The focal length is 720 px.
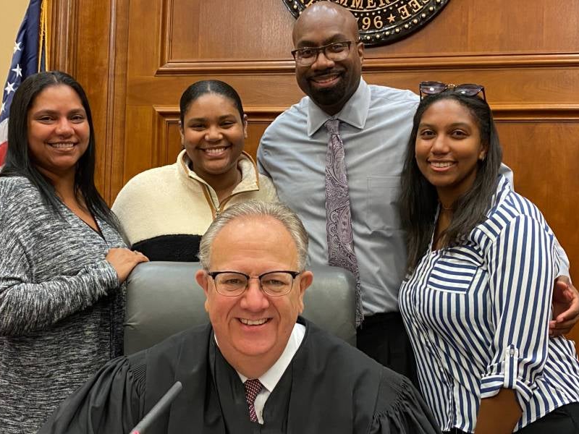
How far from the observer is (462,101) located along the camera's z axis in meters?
2.06

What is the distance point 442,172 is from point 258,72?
144 centimetres

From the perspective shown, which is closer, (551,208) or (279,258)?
(279,258)

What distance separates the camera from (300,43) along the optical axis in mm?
2358

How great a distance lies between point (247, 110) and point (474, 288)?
165cm

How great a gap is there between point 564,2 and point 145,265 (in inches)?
83.1

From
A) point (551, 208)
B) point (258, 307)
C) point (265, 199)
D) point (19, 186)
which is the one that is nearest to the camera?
point (258, 307)

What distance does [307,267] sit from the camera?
1.82m

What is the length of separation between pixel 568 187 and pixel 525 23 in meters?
0.70

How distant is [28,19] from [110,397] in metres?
2.37

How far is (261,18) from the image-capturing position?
3260mm

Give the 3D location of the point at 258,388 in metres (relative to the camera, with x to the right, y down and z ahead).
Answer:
(-0.07, 0.37, 1.54)

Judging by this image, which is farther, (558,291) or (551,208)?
(551,208)

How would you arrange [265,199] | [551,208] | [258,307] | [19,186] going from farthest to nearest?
[551,208]
[265,199]
[19,186]
[258,307]

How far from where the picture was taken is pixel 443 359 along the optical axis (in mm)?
1975

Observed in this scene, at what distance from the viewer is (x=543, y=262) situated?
1.79 m

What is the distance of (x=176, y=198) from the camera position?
229 centimetres

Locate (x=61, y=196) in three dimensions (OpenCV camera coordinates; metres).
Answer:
(-0.68, -0.06, 2.16)

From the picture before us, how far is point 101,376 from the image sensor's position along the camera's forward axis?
1564 mm

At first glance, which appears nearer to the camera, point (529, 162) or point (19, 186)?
point (19, 186)

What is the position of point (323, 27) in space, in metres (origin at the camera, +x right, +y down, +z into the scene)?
(0.11, -0.61, 2.32)

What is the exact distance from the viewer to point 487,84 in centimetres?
304

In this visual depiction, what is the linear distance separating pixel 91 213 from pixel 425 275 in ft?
3.33
